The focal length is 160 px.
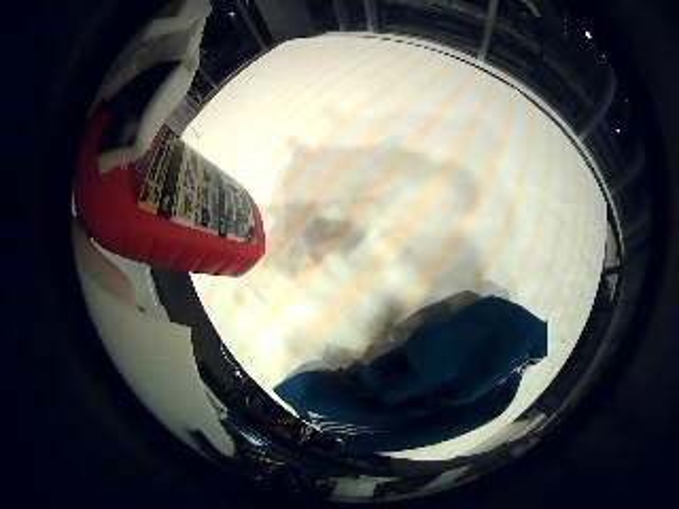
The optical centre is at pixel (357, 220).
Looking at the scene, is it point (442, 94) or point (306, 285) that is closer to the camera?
point (306, 285)

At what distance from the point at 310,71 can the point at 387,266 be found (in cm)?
60.2

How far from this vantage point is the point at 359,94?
1.043 feet

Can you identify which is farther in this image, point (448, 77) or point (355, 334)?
point (448, 77)

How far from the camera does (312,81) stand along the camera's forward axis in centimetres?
37.1

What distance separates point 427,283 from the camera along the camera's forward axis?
7.47 inches

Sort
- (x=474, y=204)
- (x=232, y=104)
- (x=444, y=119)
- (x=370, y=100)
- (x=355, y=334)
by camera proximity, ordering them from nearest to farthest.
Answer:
(x=355, y=334) → (x=474, y=204) → (x=444, y=119) → (x=370, y=100) → (x=232, y=104)

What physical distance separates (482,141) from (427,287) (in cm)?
28.2

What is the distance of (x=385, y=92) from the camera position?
310 mm

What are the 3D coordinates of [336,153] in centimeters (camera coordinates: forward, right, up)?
(27.1, -4.2, 10.0)

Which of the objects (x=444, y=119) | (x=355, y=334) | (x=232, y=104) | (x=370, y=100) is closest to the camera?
(x=355, y=334)

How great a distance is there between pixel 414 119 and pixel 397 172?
128 millimetres

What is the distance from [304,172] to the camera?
26.9 cm

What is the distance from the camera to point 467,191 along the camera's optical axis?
0.217m

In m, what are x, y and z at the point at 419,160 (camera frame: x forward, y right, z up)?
(0.244, 0.096, 0.082)

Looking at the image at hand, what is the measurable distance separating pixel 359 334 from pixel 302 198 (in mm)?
222

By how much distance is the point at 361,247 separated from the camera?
0.216 metres

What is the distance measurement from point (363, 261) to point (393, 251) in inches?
1.68

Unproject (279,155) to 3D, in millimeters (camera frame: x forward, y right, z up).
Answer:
(292, -164, 110)

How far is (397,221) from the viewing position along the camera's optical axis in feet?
0.721

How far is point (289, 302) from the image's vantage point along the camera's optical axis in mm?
205

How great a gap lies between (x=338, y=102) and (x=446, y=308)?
16.53 inches

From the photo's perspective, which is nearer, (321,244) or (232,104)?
(321,244)
